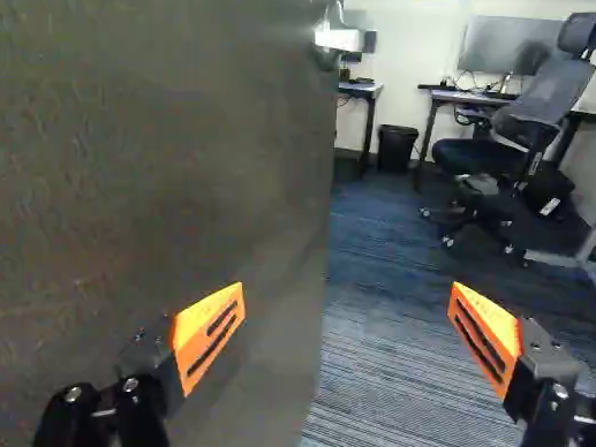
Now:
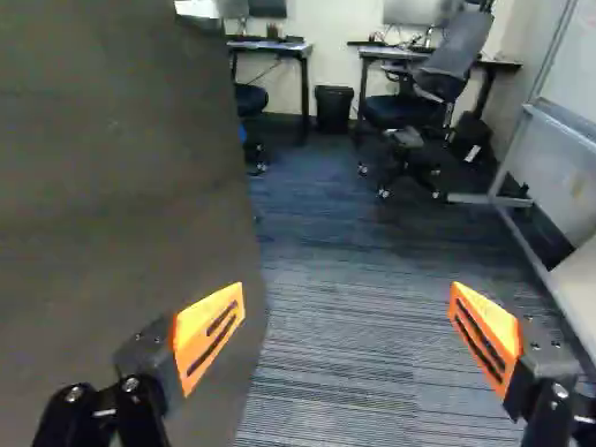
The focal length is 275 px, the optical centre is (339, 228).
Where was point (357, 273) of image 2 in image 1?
[420, 334]
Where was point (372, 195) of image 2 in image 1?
[435, 242]
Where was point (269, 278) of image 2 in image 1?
[324, 325]
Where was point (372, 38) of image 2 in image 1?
[444, 82]
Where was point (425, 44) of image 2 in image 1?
[501, 90]
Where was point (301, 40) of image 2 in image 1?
[371, 82]
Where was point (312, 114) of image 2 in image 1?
[373, 152]
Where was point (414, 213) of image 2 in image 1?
[484, 268]
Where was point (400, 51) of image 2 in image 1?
[473, 96]
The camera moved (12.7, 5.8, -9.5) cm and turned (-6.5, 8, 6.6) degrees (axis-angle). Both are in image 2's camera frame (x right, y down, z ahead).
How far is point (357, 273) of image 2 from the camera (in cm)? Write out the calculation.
Match in image 1: (420, 334)
Lens distortion: small
Without the rotation = (420, 334) rotated by (6.5, -8, -6.6) degrees = (387, 290)
Parallax in x = 387 - 357 = 30 px
Pixels from centre = 387 - 339 = 48 px
Depth = (focal length * move right - pixels from centre * move ahead) / parallax = (275 * 12.7 - 48 * (-9.5)) / 30 = (3492.5 - (-456)) / 30 = 3948.5 / 30 = 131.6 cm
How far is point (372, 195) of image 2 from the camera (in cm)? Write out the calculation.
Match in image 1: (435, 242)
Lens distortion: small
Without the rotation = (435, 242) rotated by (6.5, -8, -6.6) degrees = (393, 202)
Parallax in x = 393 - 372 = 21 px
Pixels from centre = 393 - 339 = 54 px
Depth = (focal length * move right - pixels from centre * move ahead) / parallax = (275 * 12.7 - 54 * (-9.5)) / 21 = (3492.5 - (-513)) / 21 = 4005.5 / 21 = 190.7 cm
